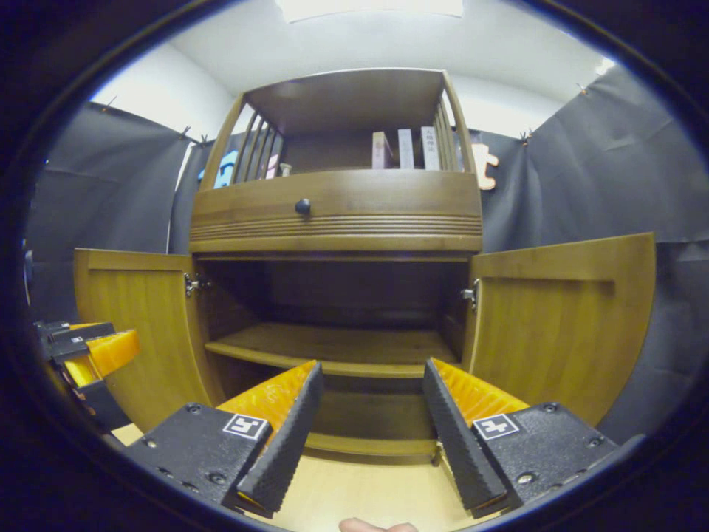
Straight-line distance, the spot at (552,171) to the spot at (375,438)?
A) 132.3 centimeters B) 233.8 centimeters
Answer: A
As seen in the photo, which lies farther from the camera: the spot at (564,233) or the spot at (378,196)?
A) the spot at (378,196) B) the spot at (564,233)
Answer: B
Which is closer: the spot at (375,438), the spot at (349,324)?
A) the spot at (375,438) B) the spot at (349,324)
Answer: A
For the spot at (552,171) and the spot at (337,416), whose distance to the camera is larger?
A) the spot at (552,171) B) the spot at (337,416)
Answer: A
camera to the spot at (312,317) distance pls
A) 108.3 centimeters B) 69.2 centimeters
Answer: B
